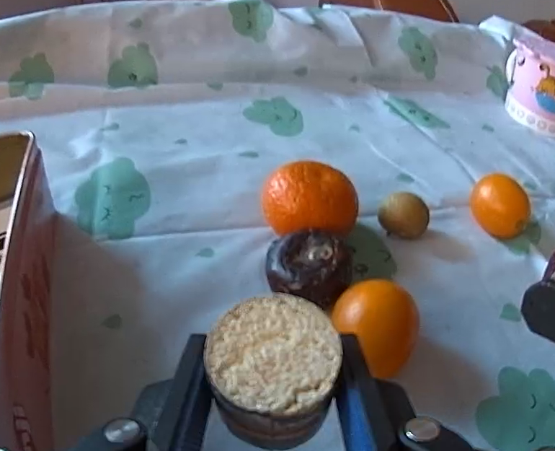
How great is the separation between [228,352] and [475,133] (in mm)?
332

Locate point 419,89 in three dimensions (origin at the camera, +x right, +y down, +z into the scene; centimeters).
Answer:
(14.2, -13.7, 41.4)

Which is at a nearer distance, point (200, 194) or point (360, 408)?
point (360, 408)

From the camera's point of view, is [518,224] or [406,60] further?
[406,60]

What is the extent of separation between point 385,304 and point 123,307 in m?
0.105

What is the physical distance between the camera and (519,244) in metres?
0.234

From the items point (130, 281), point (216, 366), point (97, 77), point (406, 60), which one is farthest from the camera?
point (406, 60)

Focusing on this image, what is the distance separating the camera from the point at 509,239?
23.7 cm

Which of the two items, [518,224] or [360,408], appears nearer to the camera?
[360,408]

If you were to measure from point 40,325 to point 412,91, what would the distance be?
38.5cm

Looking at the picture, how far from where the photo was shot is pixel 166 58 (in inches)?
14.14

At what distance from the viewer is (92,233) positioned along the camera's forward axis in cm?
20.7

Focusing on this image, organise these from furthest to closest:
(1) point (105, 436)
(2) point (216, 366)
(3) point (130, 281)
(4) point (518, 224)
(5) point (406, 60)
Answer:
(5) point (406, 60), (4) point (518, 224), (3) point (130, 281), (2) point (216, 366), (1) point (105, 436)

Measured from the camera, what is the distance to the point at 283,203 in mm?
201

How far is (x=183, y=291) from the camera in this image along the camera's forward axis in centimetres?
18.5

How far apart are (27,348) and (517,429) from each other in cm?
18.4

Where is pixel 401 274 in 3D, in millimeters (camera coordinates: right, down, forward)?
(61, 24, 208)

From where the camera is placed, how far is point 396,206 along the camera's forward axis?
0.221 metres

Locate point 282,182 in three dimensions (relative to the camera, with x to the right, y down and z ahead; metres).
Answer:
(0.002, -0.020, 0.204)

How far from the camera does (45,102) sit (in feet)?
1.000

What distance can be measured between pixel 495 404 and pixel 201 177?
192mm

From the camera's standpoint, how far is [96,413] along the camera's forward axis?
0.445ft

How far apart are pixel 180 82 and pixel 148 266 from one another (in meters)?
0.217
